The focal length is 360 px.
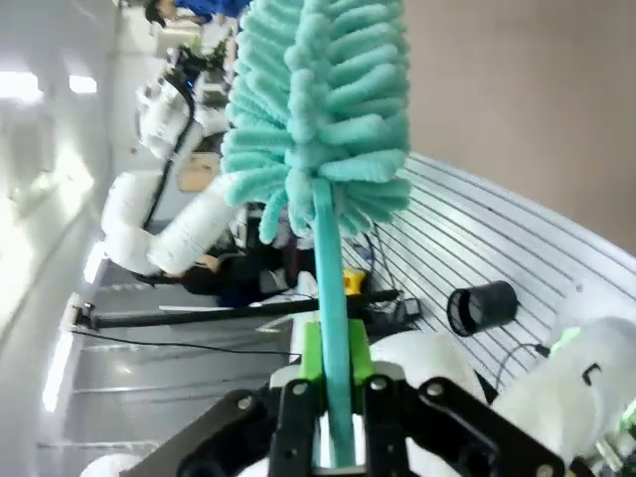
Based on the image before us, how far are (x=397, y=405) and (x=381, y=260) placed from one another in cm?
85.3

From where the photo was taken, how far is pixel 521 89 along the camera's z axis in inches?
13.62

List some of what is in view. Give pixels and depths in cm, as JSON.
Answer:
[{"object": "fluffy teal chenille duster", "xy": [318, 109], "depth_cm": 12.5}]

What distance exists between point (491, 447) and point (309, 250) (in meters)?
2.253

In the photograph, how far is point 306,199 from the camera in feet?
0.422

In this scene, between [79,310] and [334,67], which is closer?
[334,67]

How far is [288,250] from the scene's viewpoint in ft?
8.228

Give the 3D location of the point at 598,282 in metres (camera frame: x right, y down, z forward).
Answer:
(0.384, 0.050, 0.381)

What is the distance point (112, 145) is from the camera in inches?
202.67

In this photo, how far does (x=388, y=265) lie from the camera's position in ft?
2.979

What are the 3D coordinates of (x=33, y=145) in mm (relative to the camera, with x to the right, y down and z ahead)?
(-2410, -851, 2252)

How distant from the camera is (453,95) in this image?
0.458 m

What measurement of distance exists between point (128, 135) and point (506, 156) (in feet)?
20.201

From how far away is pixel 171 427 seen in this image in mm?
2454

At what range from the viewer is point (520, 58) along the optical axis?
33.5cm

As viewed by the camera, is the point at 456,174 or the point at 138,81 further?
the point at 138,81

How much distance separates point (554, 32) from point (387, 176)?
13.90 inches

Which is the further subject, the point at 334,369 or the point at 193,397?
the point at 193,397
